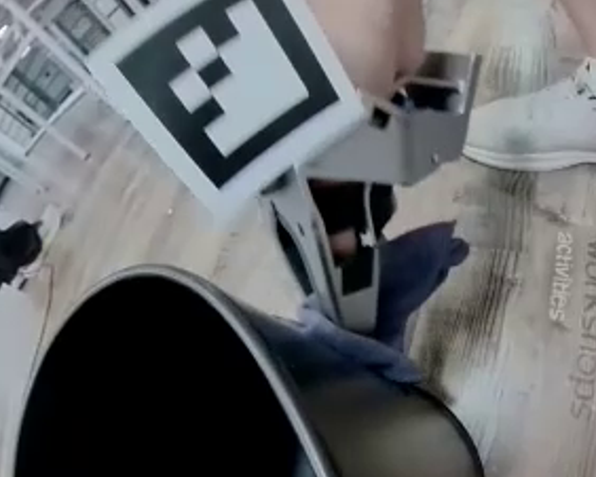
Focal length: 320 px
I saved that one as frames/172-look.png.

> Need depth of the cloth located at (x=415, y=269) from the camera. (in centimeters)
About 20.7 cm
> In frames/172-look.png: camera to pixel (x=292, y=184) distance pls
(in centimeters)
About 13.2 cm
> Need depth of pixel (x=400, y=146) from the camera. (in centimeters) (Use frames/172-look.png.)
About 13.3 cm
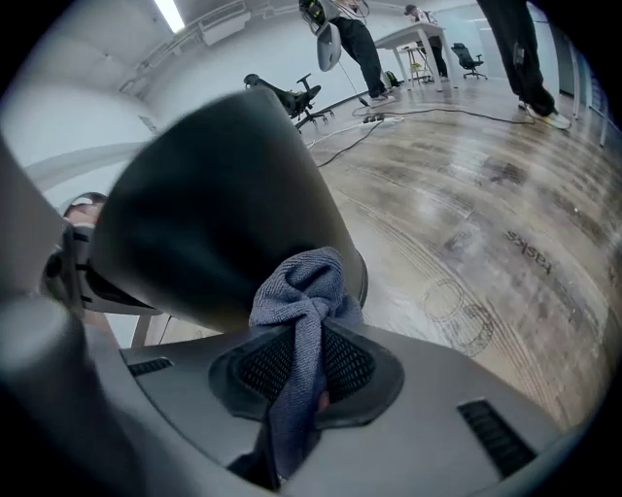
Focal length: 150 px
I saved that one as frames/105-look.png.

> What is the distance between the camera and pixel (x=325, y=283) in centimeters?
About 11.3 cm
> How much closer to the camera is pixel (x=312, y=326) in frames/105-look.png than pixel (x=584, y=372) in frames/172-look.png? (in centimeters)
9.7 cm
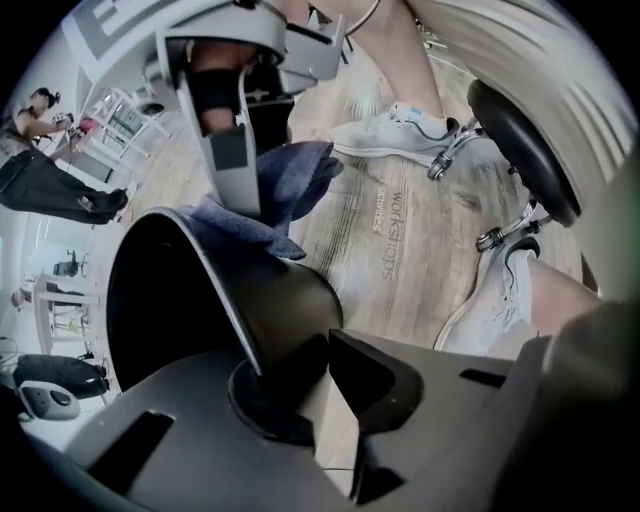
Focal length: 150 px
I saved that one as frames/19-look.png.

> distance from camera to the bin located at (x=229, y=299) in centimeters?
About 5.9 cm
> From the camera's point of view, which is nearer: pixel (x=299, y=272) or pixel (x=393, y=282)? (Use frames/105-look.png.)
Pixel (x=299, y=272)
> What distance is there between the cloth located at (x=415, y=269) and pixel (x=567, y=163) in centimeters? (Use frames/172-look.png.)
About 28.6 cm
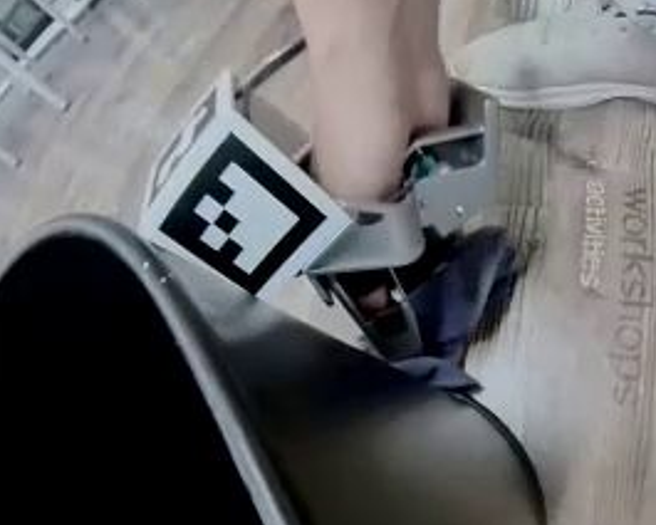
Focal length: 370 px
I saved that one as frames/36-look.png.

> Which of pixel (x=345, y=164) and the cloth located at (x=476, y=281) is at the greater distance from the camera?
The cloth located at (x=476, y=281)
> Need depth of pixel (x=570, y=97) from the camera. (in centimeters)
About 32.6 cm
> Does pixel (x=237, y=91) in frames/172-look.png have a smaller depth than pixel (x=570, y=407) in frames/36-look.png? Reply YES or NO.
YES
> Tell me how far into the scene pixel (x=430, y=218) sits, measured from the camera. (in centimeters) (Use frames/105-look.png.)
About 22.3 cm
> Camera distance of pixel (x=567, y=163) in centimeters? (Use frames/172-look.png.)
About 30.5 cm
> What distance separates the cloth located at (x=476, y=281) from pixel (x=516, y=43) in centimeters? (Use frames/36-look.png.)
About 26.8 cm
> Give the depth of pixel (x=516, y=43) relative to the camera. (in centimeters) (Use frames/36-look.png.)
About 34.2 cm
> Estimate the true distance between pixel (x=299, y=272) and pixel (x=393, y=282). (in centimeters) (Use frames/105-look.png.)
About 16.5 cm
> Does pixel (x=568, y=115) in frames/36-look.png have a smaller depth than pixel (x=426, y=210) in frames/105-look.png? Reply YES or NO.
NO
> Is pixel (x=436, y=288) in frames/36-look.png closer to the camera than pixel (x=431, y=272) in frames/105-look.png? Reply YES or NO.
NO
